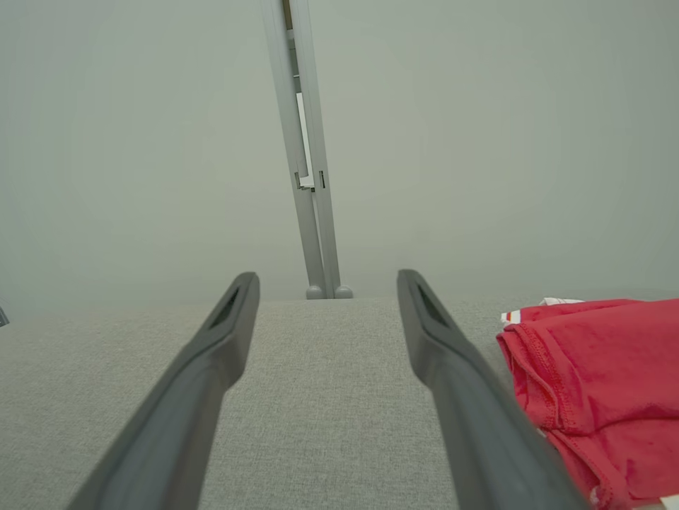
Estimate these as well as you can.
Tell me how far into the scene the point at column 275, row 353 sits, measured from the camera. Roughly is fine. About 37cm
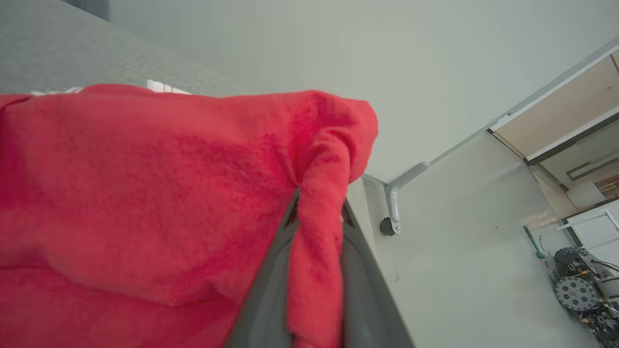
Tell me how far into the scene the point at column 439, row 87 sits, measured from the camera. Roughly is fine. About 59cm
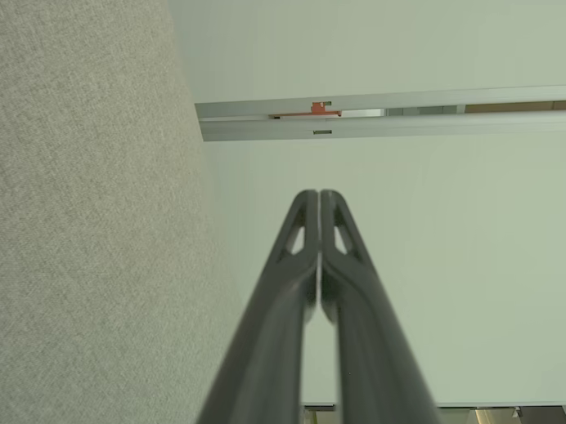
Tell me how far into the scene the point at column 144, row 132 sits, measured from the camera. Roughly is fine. About 29cm
